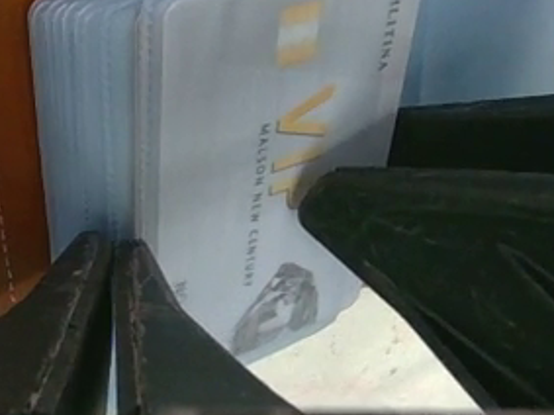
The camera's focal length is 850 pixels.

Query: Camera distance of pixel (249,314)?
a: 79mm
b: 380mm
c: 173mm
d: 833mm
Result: c: 173mm
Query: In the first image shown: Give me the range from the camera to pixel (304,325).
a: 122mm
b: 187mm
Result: b: 187mm
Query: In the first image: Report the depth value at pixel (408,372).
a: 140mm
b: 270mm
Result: b: 270mm
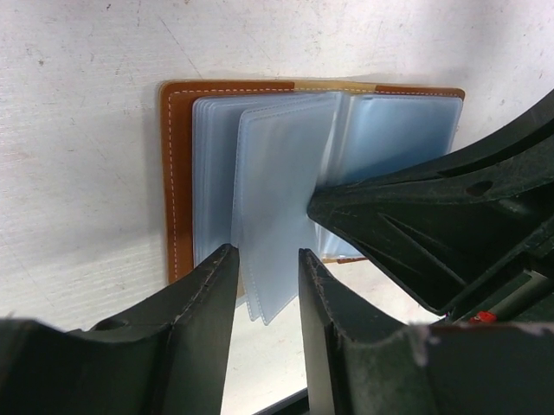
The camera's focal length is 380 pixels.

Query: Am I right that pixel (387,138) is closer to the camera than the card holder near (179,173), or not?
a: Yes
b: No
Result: b: No
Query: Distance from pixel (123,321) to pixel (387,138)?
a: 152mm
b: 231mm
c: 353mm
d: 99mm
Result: a: 152mm
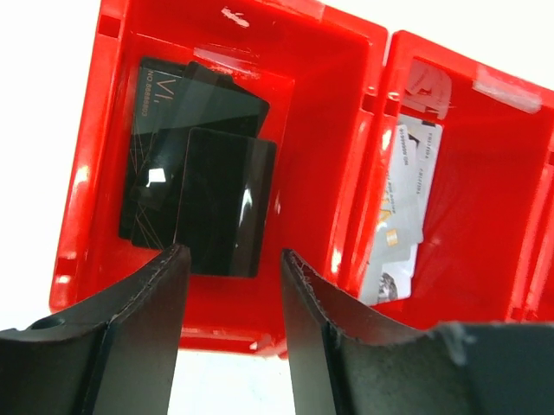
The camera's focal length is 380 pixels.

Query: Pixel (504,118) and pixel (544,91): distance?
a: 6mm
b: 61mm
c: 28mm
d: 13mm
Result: c: 28mm
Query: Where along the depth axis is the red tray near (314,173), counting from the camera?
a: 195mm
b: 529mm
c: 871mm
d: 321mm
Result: a: 195mm
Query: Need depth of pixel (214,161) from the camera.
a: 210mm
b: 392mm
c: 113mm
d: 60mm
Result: a: 210mm
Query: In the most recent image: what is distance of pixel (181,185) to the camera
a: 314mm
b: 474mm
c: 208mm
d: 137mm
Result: c: 208mm
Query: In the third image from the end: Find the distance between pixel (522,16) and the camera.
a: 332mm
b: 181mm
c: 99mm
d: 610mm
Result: b: 181mm
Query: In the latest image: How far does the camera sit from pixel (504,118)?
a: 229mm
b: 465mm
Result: a: 229mm
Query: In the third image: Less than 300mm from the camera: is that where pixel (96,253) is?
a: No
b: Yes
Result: b: Yes
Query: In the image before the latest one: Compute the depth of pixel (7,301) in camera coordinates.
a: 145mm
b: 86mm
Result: a: 145mm
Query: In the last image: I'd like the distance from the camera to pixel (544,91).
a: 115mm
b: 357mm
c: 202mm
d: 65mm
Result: c: 202mm
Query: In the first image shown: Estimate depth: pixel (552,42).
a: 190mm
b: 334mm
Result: a: 190mm
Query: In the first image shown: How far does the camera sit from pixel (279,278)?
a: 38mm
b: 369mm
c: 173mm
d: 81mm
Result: c: 173mm
